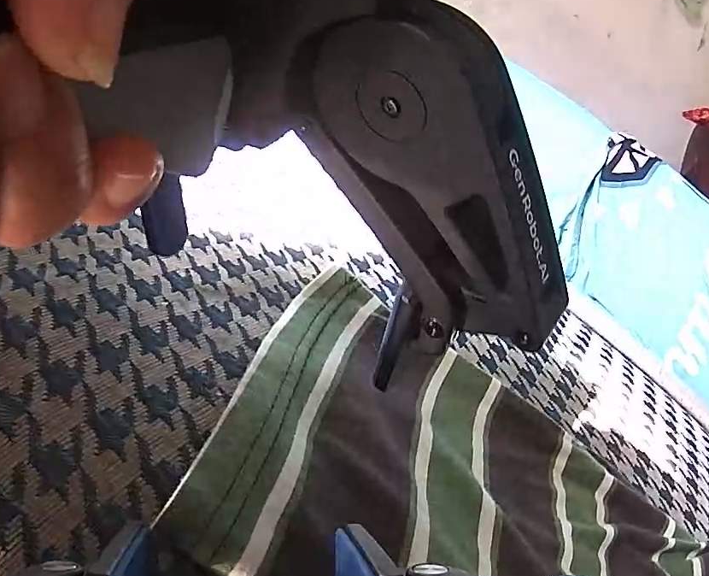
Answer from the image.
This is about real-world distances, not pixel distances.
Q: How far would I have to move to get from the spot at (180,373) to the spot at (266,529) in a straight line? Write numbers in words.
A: Seven centimetres.
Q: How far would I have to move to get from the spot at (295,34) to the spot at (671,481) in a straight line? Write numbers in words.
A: Thirty-nine centimetres.
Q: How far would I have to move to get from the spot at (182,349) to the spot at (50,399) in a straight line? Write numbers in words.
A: Six centimetres.
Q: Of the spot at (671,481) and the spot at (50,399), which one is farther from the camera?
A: The spot at (671,481).
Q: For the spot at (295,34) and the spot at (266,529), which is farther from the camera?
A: The spot at (266,529).
